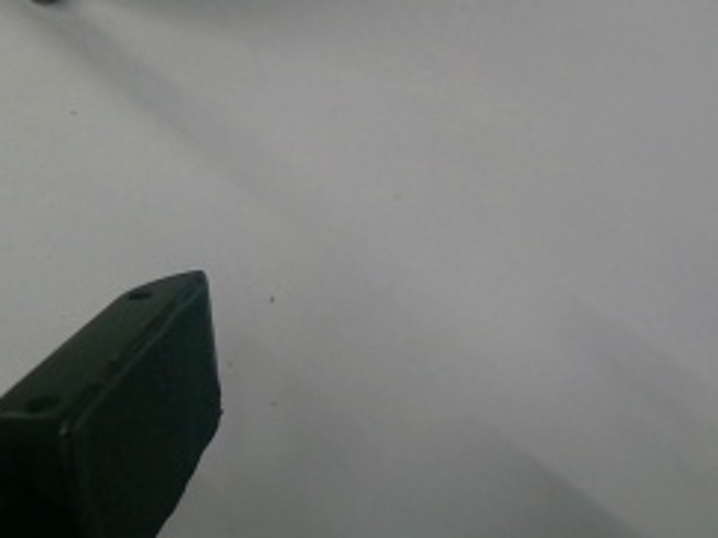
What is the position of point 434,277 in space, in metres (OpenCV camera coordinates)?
(0.017, 0.002, 0.142)

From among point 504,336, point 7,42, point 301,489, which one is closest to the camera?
point 301,489

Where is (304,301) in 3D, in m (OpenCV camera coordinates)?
(-0.011, 0.007, 0.135)

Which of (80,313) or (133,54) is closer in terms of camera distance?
(80,313)

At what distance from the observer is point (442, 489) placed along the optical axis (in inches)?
4.54

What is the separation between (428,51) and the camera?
19.0 cm

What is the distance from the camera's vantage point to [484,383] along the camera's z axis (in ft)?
0.421

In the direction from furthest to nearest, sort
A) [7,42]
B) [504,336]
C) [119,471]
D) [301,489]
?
1. [7,42]
2. [504,336]
3. [301,489]
4. [119,471]

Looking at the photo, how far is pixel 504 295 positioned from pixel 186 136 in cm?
8.4

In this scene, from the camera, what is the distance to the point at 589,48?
0.669 feet

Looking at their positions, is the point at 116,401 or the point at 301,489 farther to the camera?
the point at 301,489

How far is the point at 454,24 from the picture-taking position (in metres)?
0.200

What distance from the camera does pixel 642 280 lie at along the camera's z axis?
0.149m

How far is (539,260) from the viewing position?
0.149m

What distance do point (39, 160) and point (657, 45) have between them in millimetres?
192

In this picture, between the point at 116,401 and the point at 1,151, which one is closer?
the point at 116,401

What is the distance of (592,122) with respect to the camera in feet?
0.595

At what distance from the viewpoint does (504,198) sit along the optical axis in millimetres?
159

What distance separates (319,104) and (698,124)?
0.384ft

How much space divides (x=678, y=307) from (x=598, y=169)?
45 mm

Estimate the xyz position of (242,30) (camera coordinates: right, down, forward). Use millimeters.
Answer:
(-32, -67, 183)

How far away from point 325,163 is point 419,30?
66mm
